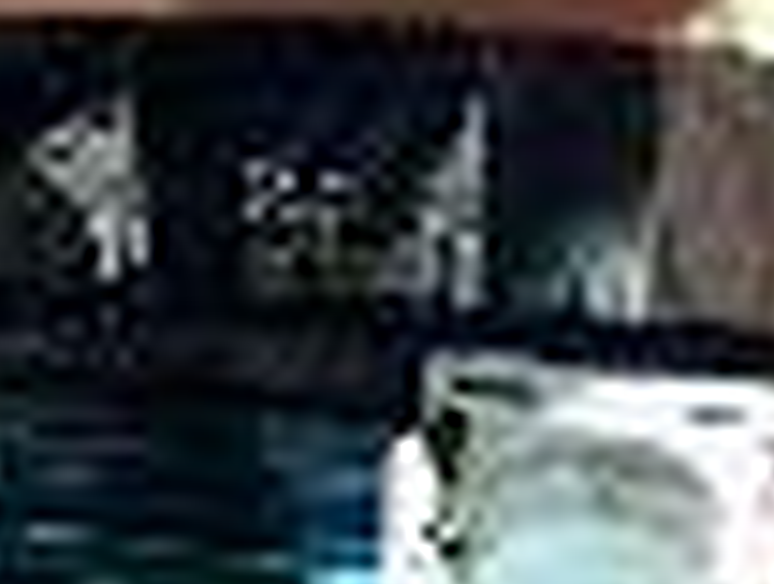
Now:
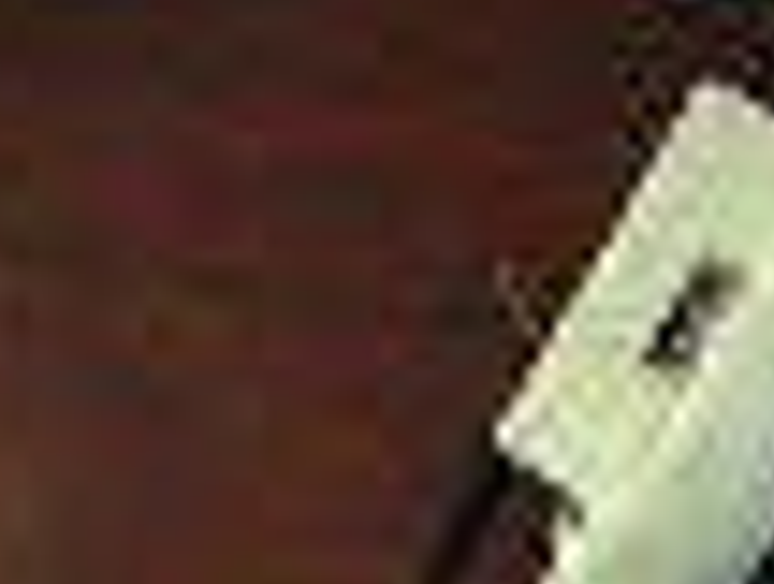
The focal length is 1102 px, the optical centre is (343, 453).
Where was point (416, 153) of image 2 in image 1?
out of view
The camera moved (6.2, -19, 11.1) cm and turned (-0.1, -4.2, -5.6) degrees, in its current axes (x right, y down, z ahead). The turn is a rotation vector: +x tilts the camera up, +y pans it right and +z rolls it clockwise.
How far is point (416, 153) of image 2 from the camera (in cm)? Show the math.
In image 1: out of view, so can't triangulate
Depth ≈ 6.4 cm
